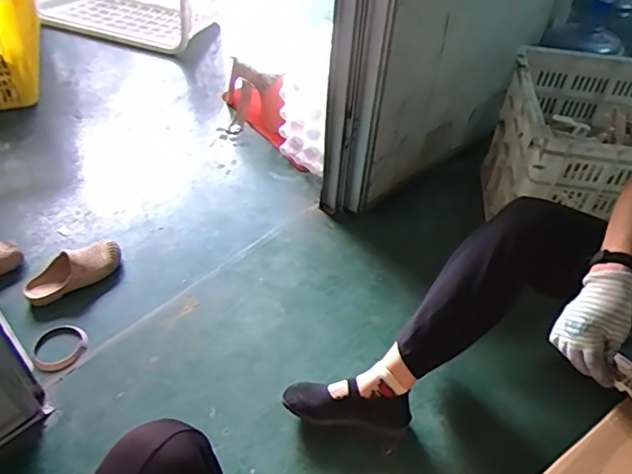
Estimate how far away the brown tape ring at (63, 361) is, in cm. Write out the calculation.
Edge pixels: (33, 348), (87, 348)
Physical span ≈ 12.3 cm
Apparent span = 87 − 33 = 54 px
Focal length ≈ 520 px
Distance from the camera = focal length × physical span / apparent span = 520 × 12.3 / 54 = 118.4 cm
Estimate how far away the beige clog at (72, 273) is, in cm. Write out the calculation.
Edge pixels: (22, 292), (120, 248)
Physical span ≈ 26.3 cm
Apparent span = √((120 − 22)² + (292 − 248)²) = 107 px
Distance from the camera = focal length × physical span / apparent span = 520 × 26.3 / 107 = 127.8 cm
